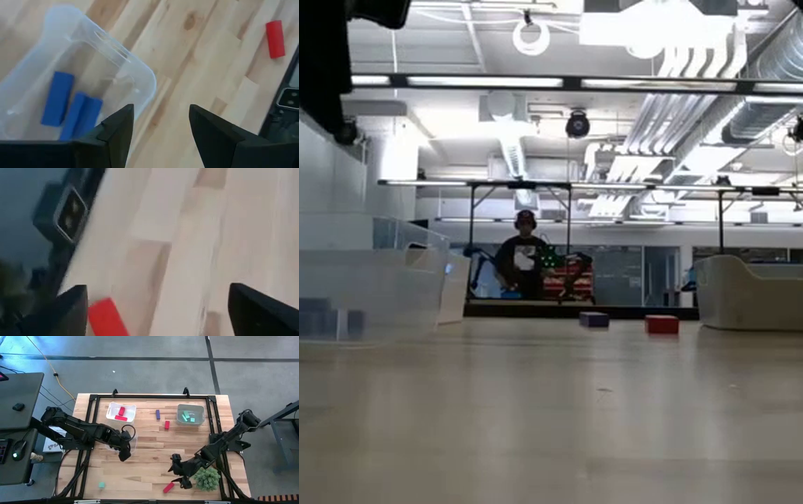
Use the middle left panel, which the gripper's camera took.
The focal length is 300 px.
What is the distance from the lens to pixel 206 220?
301 mm

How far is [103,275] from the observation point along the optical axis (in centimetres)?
29.0

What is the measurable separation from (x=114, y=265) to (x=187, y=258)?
0.070m

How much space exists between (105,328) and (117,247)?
82 mm

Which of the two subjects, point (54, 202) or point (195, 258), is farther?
point (195, 258)

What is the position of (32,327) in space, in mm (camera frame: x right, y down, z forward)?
(-29, 18, 72)

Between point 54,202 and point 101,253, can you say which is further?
point 101,253

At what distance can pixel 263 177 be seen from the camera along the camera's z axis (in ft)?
1.028

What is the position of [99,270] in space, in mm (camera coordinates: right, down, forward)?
(-49, 18, 293)

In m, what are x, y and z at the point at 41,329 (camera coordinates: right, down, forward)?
(-0.026, 0.018, 0.071)

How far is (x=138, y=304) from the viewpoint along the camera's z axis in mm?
275

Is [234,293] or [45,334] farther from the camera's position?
[234,293]

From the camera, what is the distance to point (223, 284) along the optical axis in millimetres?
273

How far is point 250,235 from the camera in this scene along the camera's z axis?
28.9 cm

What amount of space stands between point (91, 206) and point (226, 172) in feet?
0.484

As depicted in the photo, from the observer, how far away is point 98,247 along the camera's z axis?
30.4cm

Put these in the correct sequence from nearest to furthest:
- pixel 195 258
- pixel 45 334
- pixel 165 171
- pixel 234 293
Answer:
pixel 45 334
pixel 234 293
pixel 195 258
pixel 165 171

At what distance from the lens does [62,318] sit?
7.8 cm

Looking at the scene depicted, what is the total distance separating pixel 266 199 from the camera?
30.3 cm

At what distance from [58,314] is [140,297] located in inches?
7.85

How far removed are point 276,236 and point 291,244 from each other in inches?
0.53

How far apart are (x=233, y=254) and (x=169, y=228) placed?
0.065m

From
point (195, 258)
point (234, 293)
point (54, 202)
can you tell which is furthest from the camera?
point (195, 258)
